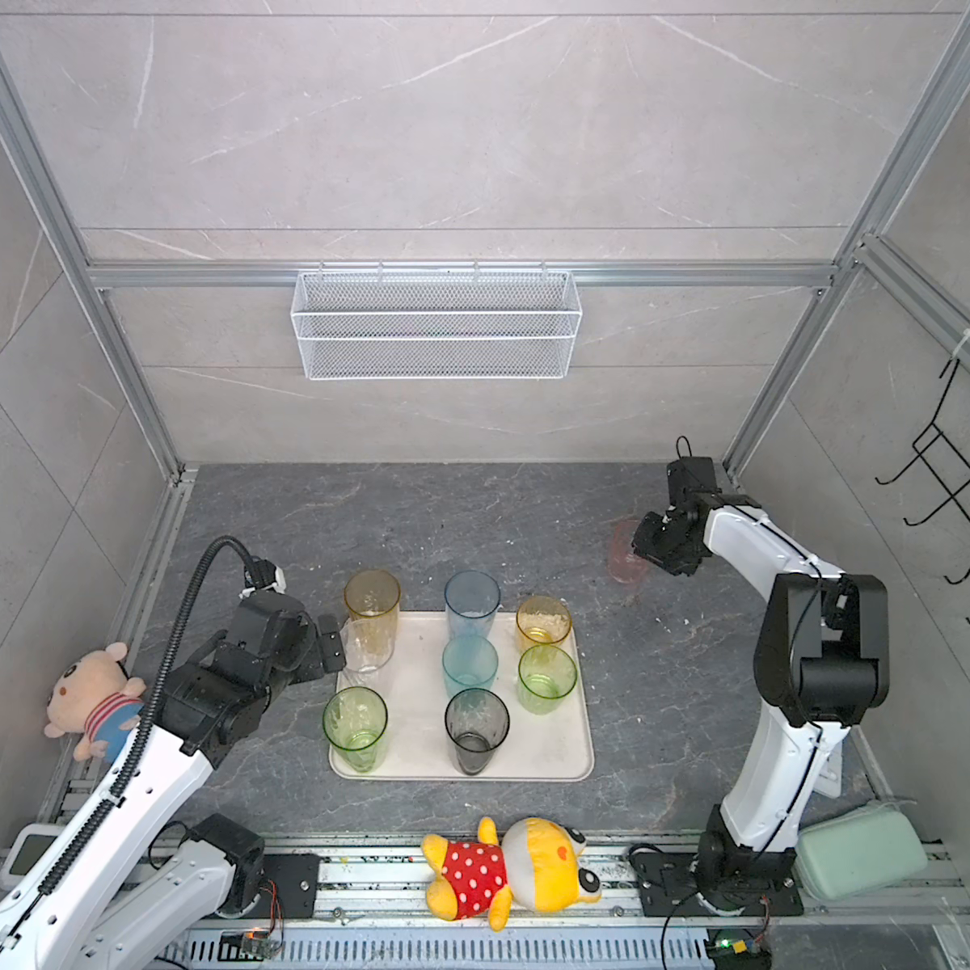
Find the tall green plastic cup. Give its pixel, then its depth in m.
(355, 728), 0.851 m
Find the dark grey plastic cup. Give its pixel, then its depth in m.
(478, 722), 0.719 m
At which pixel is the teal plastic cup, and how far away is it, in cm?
(468, 660), 91.7 cm
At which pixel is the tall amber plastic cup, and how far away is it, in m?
(372, 616), 0.852 m
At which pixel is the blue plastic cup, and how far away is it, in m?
(473, 596), 0.905 m
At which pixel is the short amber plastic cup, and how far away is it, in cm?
(541, 622), 97.1 cm
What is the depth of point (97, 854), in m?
0.428
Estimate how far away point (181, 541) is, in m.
1.119
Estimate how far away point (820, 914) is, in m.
0.733
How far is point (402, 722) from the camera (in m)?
0.888
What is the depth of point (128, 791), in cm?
45.5
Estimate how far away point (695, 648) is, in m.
0.971
